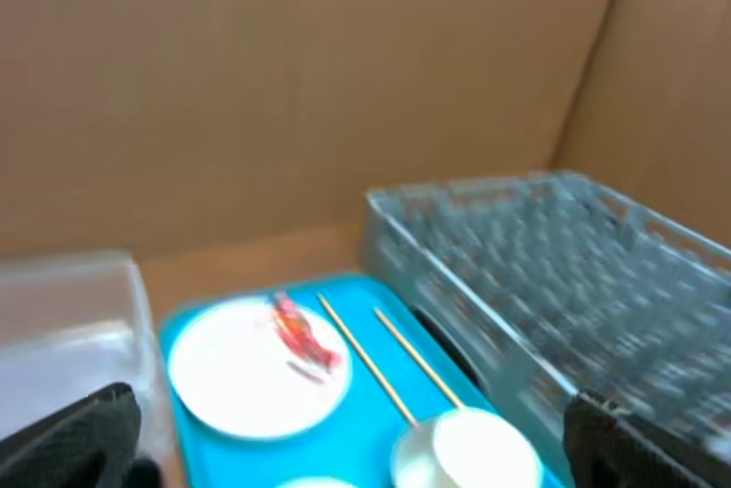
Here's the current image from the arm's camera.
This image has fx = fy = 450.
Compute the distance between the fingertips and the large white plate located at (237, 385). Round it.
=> About 41 cm.
